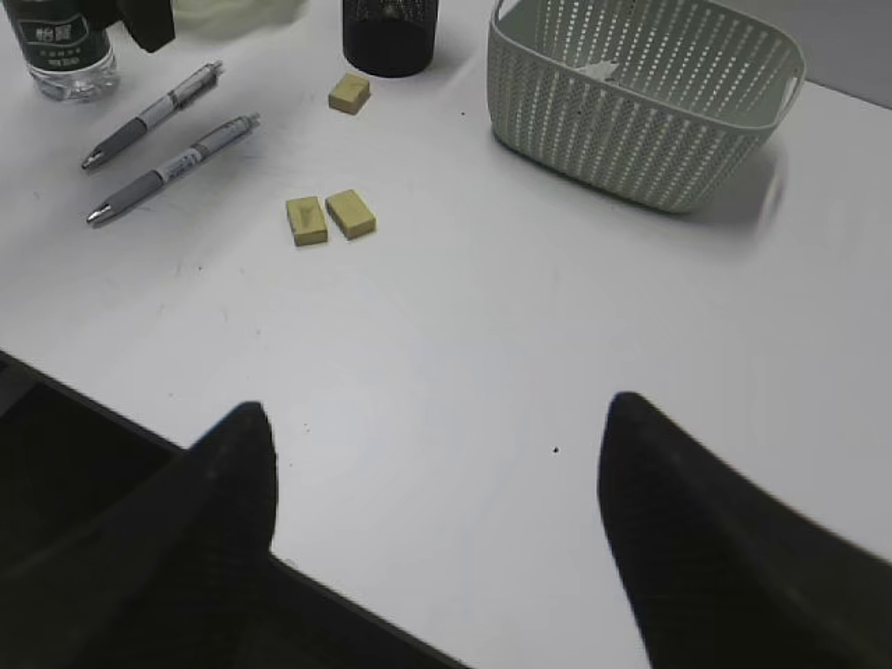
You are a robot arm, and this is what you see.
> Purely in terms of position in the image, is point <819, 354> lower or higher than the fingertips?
higher
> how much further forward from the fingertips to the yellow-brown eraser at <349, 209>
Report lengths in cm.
approx. 34.5 centimetres
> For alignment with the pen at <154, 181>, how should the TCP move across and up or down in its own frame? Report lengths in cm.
18.5 centimetres left, 3.9 centimetres down
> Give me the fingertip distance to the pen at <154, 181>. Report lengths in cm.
approx. 40.3 centimetres
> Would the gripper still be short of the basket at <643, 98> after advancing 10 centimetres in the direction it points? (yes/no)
yes
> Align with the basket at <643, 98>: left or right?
right
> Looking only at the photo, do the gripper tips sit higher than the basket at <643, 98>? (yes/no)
no
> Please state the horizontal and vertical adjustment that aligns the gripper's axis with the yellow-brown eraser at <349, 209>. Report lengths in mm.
56 millimetres left, 56 millimetres down
